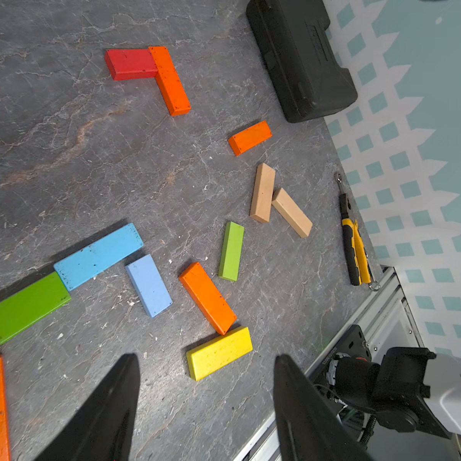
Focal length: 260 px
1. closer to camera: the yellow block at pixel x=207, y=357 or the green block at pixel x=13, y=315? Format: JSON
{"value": "green block"}
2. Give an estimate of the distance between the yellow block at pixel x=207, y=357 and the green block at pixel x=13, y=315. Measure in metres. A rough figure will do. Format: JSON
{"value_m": 0.20}
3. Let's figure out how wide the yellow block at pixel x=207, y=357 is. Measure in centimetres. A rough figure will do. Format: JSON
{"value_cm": 3}
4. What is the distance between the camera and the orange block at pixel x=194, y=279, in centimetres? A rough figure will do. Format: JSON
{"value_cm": 32}
